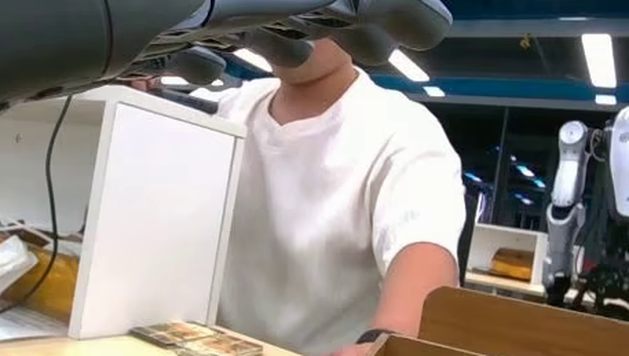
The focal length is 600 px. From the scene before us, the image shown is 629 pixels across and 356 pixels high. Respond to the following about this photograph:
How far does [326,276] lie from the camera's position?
820 mm

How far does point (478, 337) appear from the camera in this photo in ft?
0.760

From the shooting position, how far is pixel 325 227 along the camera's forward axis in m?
0.815

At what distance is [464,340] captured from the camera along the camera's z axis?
234 mm

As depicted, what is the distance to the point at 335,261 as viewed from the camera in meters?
0.816
